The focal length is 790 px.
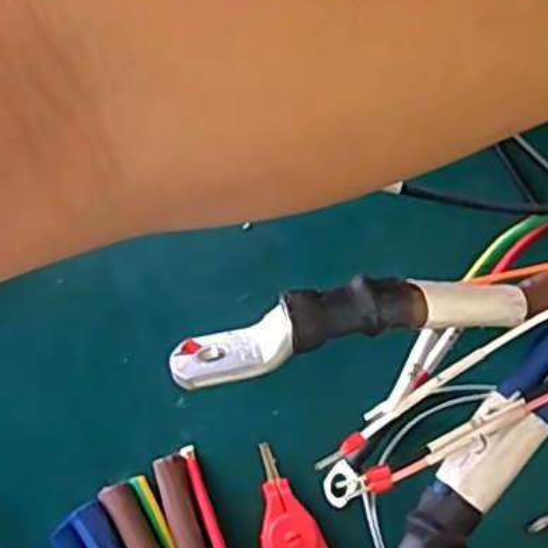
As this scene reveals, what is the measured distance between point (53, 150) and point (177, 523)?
145 millimetres

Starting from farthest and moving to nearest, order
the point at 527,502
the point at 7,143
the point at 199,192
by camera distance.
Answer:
the point at 527,502 > the point at 199,192 > the point at 7,143

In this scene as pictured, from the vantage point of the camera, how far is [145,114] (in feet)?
0.553

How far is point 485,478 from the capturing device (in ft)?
0.729

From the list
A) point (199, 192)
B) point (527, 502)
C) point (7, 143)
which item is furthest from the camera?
point (527, 502)

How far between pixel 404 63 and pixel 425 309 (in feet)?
0.248

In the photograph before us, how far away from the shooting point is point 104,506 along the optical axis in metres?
0.262

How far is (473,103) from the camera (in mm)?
190

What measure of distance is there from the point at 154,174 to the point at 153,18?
34 millimetres

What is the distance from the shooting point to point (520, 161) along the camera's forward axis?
0.290m

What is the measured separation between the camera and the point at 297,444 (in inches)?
10.68

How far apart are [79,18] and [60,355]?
151 millimetres

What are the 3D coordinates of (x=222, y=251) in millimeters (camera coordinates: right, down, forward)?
(-19, -8, 289)

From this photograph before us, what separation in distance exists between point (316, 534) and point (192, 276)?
9.9 centimetres

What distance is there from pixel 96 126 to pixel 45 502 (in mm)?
150

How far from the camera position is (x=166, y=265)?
0.947ft

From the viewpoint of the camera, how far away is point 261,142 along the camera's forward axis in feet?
0.587

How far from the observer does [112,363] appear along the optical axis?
28.1cm

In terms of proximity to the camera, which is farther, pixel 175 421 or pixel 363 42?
pixel 175 421

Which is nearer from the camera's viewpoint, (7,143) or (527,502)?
(7,143)

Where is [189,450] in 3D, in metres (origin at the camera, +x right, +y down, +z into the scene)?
(-0.029, 0.061, 0.273)

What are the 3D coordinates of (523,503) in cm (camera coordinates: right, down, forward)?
(8.5, 7.8, 26.7)

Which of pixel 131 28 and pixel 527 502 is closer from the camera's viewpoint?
pixel 131 28
